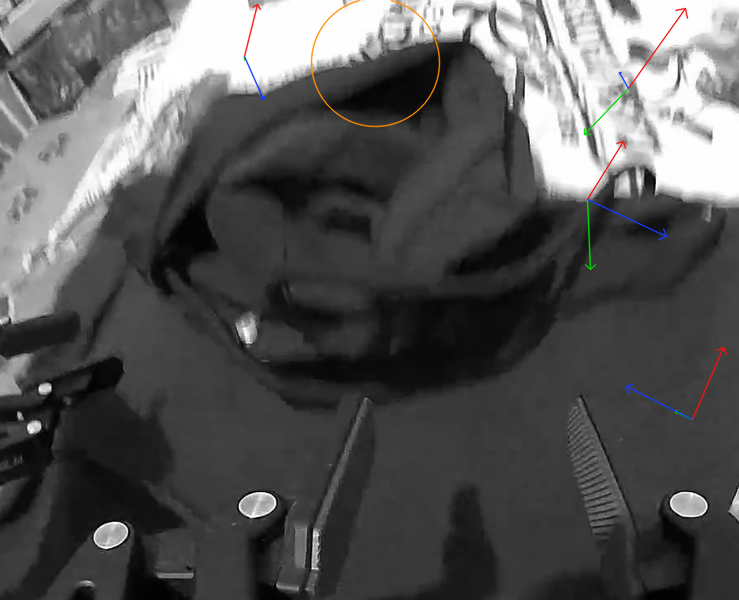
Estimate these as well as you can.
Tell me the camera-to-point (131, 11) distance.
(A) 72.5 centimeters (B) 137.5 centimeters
B

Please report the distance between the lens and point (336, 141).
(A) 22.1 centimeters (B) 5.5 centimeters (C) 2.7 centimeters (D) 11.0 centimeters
A

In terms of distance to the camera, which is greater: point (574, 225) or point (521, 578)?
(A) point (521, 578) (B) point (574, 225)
B

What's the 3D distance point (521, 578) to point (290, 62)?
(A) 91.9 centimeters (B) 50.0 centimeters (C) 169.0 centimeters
B

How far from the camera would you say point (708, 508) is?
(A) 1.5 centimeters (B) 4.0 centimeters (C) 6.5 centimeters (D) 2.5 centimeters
C

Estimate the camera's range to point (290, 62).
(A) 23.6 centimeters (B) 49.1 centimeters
B

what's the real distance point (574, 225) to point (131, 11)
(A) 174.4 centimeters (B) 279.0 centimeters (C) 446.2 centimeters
A

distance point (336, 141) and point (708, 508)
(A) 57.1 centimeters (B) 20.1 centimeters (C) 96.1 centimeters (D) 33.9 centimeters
B

